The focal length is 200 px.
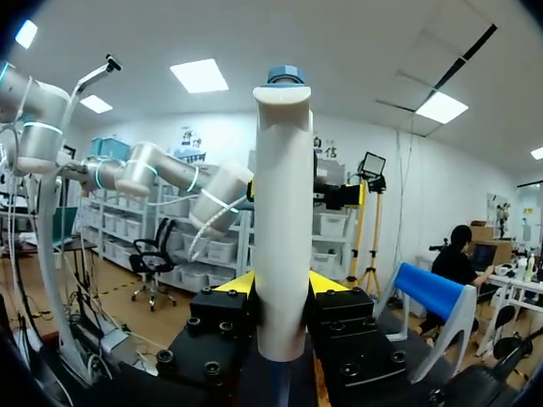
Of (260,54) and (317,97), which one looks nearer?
(260,54)

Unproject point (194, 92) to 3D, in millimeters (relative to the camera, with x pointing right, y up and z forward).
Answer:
(-1099, 1545, 2331)

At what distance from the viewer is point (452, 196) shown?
2.281 meters

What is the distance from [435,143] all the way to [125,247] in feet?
17.135

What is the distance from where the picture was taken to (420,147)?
242.7cm

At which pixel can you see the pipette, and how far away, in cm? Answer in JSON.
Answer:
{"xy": [284, 236], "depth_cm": 8.0}

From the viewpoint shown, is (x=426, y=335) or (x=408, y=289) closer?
(x=408, y=289)

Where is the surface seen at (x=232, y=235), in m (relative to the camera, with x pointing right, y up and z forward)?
(-0.479, -0.389, 2.379)

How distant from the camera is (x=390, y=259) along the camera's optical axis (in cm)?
232.3

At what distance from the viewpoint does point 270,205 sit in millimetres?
80

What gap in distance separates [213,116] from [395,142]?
285.8 cm

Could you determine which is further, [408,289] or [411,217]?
[411,217]

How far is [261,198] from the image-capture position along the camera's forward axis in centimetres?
8.2

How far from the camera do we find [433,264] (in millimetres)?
1235

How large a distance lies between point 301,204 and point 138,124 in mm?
4250

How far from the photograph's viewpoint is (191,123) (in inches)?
112.64

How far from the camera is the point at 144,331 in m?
1.160

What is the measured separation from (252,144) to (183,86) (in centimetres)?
131.7
